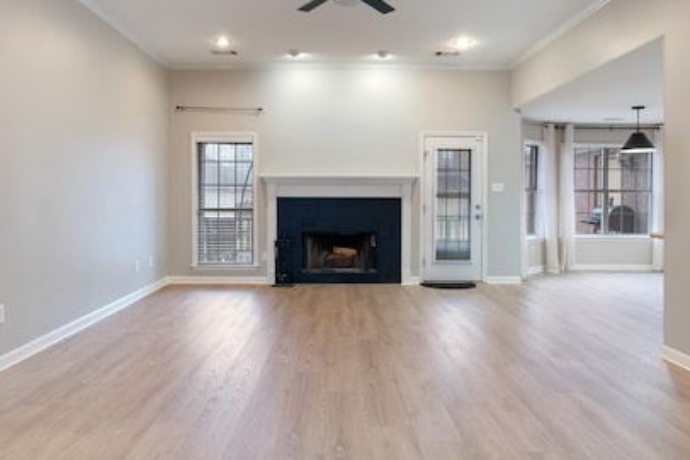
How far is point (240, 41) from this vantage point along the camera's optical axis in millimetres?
4976

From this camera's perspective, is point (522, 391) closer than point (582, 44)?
Yes

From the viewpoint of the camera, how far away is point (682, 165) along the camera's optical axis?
308 centimetres

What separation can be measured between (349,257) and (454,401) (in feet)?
12.6

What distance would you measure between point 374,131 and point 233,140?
74.1 inches

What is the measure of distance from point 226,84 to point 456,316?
4106 mm

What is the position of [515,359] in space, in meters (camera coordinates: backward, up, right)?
(-3.30, -0.90, 1.20)

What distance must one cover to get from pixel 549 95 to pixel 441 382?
12.9 feet

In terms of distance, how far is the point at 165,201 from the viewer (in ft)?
19.5

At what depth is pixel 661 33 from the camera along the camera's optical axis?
3.20 metres

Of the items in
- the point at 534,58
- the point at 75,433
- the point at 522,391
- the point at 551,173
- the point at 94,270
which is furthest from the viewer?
the point at 551,173

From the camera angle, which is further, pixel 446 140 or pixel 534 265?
pixel 534 265

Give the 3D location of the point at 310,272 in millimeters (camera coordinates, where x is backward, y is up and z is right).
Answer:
(-6142, -553, -471)

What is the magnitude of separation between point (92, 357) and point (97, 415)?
1012 mm

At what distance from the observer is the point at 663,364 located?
3.22 meters

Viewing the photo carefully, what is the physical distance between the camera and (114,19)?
14.2 feet

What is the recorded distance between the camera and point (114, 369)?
304 cm

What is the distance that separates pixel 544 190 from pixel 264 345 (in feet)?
18.8

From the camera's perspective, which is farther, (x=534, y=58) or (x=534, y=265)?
(x=534, y=265)

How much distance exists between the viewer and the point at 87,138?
3.97 meters

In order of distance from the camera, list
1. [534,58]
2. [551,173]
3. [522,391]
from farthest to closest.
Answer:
1. [551,173]
2. [534,58]
3. [522,391]

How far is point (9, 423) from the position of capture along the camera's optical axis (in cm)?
229

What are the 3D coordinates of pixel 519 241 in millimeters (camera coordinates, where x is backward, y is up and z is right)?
(-6311, -147, 2384)
